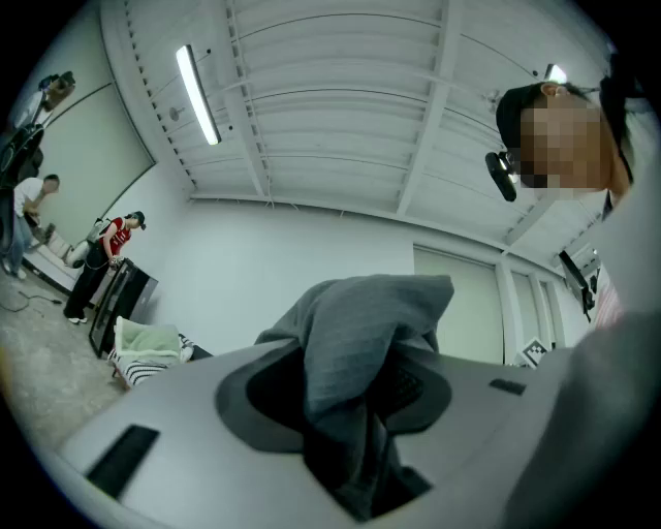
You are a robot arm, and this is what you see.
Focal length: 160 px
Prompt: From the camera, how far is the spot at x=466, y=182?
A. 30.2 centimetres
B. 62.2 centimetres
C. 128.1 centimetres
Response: C

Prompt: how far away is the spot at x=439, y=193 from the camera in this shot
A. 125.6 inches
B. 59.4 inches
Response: B

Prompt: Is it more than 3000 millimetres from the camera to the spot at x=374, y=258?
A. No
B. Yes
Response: A

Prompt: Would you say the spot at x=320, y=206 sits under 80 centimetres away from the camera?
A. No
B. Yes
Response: A

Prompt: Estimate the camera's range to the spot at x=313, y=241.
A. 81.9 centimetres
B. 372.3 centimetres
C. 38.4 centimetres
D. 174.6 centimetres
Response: D

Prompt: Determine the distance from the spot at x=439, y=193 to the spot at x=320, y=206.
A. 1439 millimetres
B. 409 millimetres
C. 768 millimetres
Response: A

